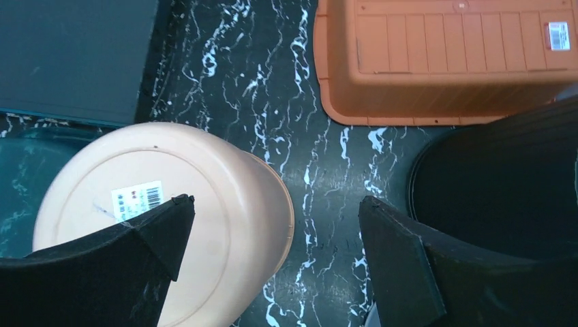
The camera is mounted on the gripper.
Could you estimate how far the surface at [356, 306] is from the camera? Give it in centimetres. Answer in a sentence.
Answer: From the lens, the surface at [356, 306] is about 45.9 centimeters away.
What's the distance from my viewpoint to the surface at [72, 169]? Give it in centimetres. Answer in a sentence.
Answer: Relative to the camera, the surface at [72, 169] sits at a depth of 25.4 centimeters.
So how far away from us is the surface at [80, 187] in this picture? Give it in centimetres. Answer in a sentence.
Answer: Along the camera's viewing axis, the surface at [80, 187] is 25.0 centimeters out.
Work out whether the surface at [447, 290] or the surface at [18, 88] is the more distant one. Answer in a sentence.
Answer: Of the two, the surface at [447, 290] and the surface at [18, 88], the farther is the surface at [18, 88].
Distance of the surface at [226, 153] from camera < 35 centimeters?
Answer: yes
